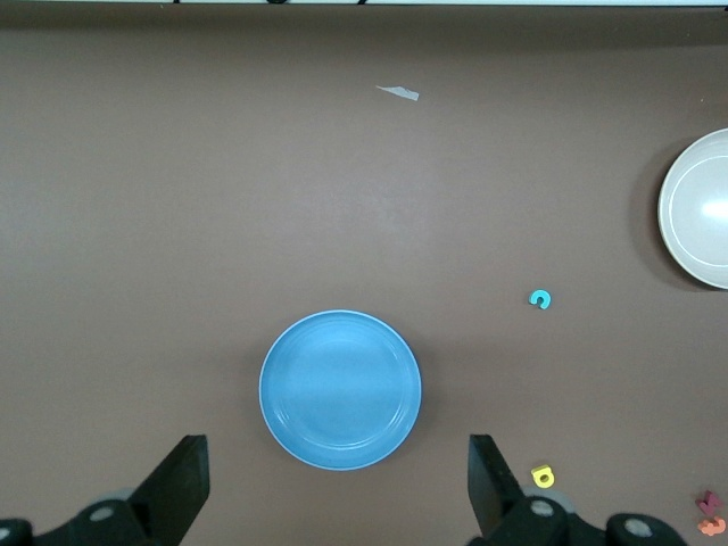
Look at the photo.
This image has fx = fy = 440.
The blue plate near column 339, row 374 is positioned to the gripper's left.
Measured along the approach axis, the fingertips are short of the blue plate by thirty-eight centimetres.
